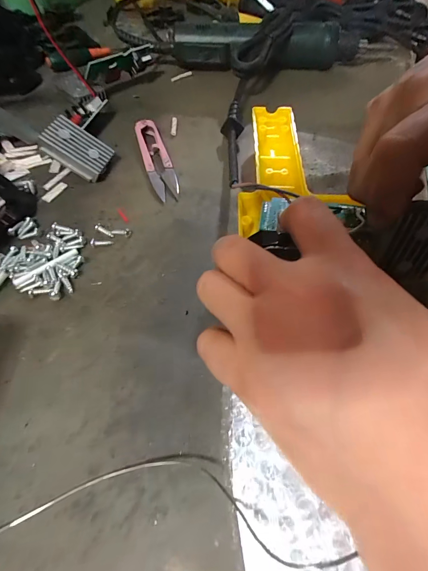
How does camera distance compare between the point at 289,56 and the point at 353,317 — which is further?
the point at 289,56

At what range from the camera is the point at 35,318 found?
0.176 m

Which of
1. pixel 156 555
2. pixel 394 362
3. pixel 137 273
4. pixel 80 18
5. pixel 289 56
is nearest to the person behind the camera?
pixel 394 362

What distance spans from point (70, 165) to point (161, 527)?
23.5 cm

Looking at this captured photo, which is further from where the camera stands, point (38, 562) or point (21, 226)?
point (21, 226)

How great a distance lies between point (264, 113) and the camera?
241 millimetres

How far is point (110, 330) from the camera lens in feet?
0.559

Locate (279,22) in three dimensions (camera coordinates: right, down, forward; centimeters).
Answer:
(6.6, -26.6, 29.2)

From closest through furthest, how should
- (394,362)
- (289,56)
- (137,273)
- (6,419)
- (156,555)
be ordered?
(394,362)
(156,555)
(6,419)
(137,273)
(289,56)

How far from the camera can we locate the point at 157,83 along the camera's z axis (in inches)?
13.15

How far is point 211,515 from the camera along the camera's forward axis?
12.3 cm

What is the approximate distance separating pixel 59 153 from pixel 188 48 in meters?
0.210

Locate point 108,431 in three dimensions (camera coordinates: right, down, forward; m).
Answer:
(-0.049, 0.069, 0.144)

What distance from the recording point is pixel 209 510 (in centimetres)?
12.4

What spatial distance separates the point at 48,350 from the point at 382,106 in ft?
0.711

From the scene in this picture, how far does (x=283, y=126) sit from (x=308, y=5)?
0.323m

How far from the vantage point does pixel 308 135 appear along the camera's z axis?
10.47 inches

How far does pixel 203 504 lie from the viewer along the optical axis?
0.125 metres

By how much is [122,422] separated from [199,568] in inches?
2.54

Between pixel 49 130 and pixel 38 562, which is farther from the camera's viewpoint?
pixel 49 130

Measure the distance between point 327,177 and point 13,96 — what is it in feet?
1.086

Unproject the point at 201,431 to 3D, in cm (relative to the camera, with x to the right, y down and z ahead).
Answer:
(-0.6, 6.8, 14.2)

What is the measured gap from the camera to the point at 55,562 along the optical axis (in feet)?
0.392
